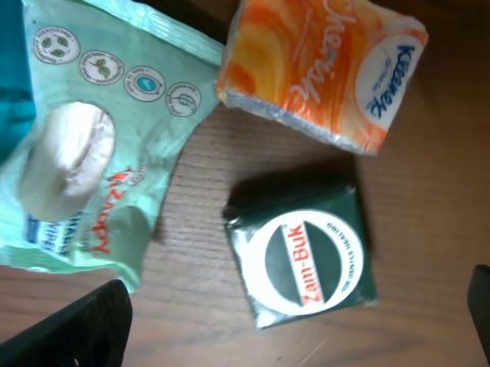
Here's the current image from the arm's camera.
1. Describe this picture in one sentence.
Three packaged items, a pale teal packet, an orange wrapped pack and a dark green pack with a round white label, lie on a brown wooden surface, with dark gripper tips at the lower left and right edges.
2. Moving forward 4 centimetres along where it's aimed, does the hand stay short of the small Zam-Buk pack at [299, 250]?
Yes
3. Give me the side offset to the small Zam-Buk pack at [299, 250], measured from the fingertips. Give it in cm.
0.4 centimetres right
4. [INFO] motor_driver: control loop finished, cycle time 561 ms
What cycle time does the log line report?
561 ms
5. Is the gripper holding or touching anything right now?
No, it doesn't appear to be holding or touching anything.
